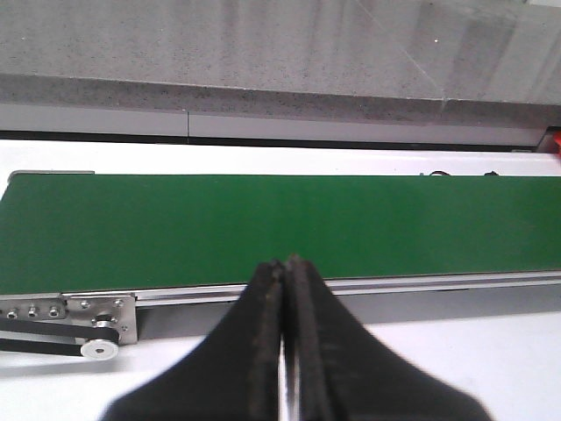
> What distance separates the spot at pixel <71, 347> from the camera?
Somewhere near 34.3 cm.
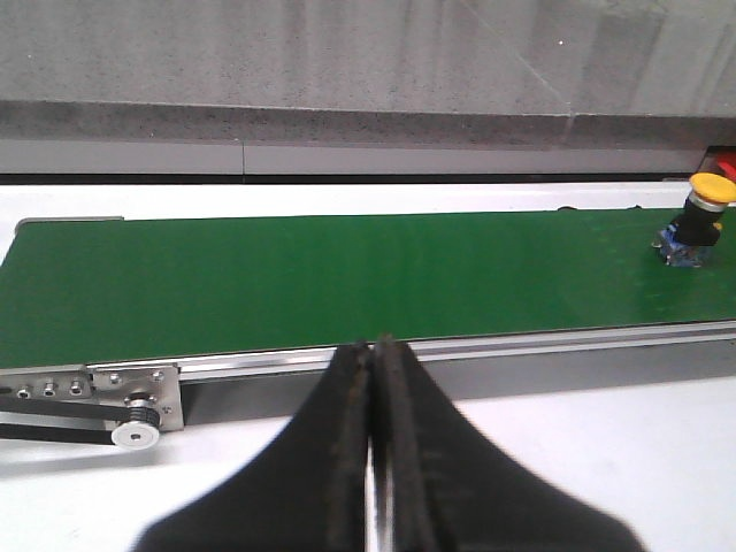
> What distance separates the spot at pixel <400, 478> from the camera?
Somewhere near 7.7 cm.
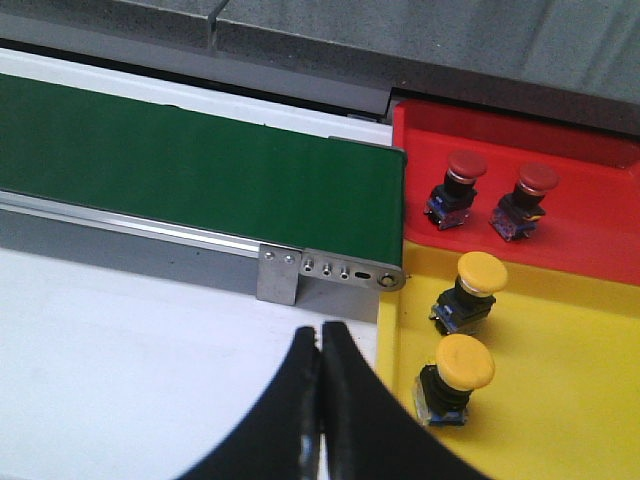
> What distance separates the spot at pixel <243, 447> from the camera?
Somewhere near 6.8 cm.
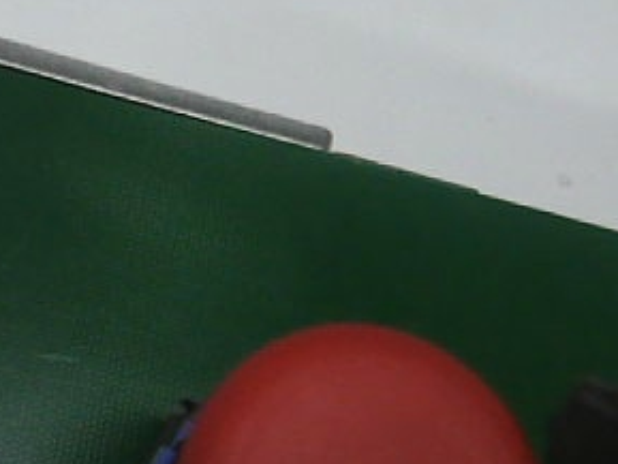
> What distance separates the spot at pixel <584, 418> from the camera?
Somewhere near 11.4 cm.
